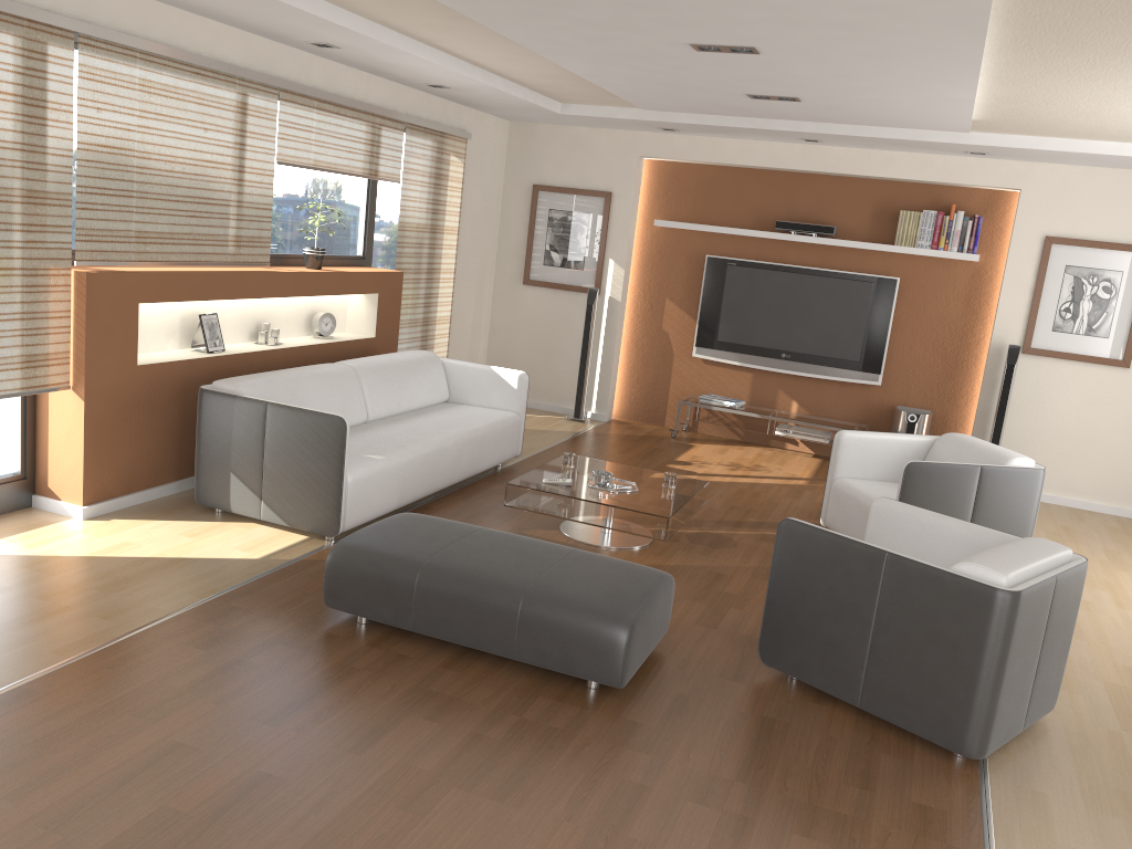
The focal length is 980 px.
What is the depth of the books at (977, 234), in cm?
761.1
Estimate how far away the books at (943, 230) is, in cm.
768.6
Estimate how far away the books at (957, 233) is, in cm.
765.4
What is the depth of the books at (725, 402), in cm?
836.1
